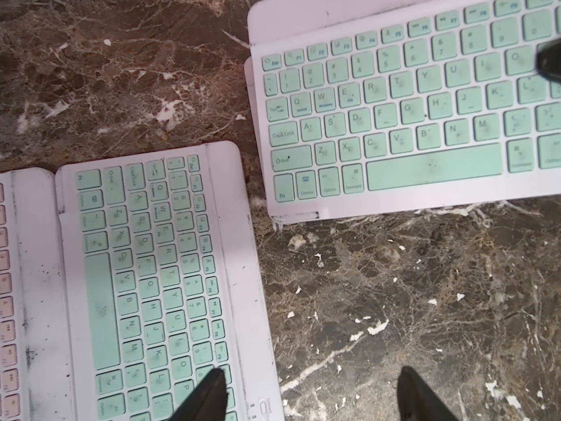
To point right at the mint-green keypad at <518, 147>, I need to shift 12.9 centimetres right and 5.2 centimetres up.
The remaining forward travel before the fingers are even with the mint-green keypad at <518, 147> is 11.0 centimetres.
